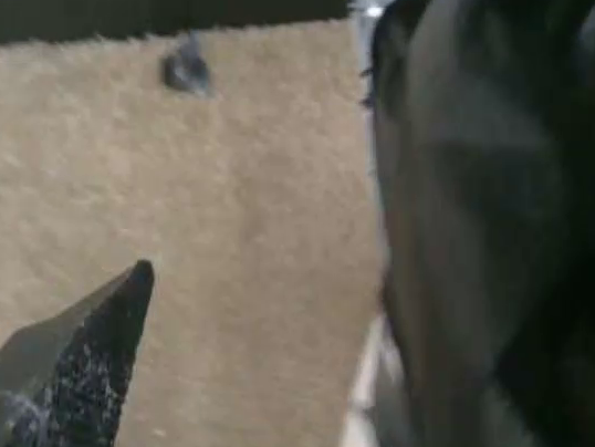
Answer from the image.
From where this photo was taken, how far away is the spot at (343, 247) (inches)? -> Approx. 17.0 inches.
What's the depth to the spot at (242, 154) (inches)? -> Approx. 17.6 inches.
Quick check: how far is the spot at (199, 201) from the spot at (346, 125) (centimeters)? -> Approx. 13.7 centimeters.
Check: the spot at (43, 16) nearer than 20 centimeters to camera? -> No.
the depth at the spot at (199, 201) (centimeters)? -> Approx. 42.7 centimeters.
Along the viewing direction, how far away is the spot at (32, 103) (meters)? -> Approx. 0.439 meters.
